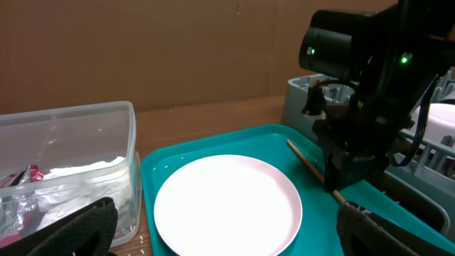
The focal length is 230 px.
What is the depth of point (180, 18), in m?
0.513
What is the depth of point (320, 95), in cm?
33.2
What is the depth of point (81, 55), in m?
0.491
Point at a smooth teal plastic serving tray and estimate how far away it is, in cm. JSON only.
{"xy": [258, 142], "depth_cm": 45.1}
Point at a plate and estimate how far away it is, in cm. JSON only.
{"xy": [228, 209], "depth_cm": 30.3}
